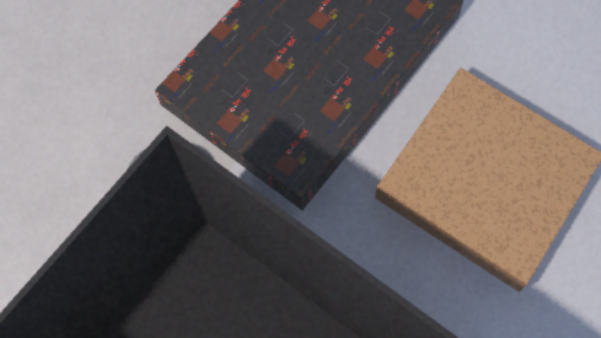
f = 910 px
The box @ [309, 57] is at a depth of 84.7 centimetres.
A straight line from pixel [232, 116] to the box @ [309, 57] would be 9.2 centimetres long.
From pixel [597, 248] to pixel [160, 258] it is 38.8 centimetres.
